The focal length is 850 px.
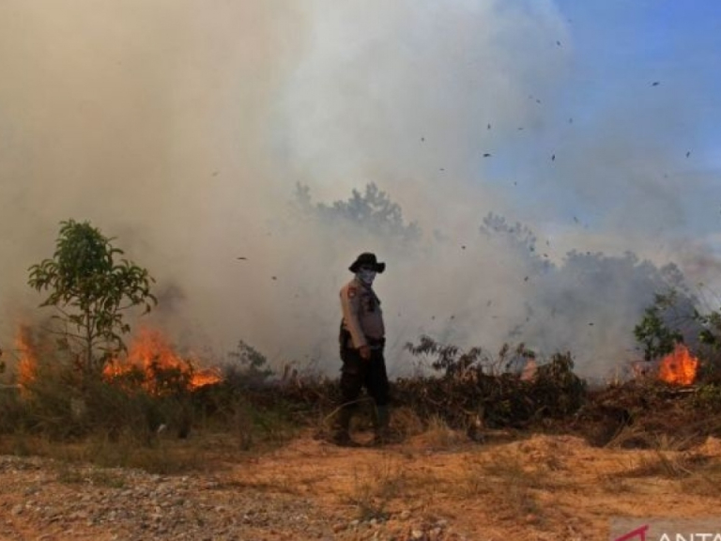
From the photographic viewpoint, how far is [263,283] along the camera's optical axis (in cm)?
1206

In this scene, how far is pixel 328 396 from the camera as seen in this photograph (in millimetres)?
8647

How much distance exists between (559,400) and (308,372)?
114 inches

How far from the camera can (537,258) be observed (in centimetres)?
1276

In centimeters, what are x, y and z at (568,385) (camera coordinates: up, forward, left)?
(-113, 829, -204)

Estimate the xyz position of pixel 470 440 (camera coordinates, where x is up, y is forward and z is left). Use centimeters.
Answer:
(-152, 758, -99)

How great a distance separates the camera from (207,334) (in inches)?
448

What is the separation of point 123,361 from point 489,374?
4129mm

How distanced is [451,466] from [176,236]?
6.97 metres

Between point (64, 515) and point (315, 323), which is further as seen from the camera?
point (315, 323)

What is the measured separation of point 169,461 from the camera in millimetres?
6145

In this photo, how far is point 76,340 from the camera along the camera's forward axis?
939cm

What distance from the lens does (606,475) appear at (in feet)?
19.4

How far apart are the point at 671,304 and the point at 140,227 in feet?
23.8

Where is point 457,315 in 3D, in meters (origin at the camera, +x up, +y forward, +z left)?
(-0.64, 12.12, -1.39)

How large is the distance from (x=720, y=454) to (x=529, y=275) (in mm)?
6342

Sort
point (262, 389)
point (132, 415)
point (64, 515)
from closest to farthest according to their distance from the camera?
point (64, 515) → point (132, 415) → point (262, 389)

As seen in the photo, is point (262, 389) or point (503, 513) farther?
point (262, 389)

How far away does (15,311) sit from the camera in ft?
37.9

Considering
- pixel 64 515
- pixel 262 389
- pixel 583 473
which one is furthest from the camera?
pixel 262 389

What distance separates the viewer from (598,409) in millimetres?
8080

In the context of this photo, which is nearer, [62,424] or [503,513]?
[503,513]

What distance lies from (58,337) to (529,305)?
252 inches
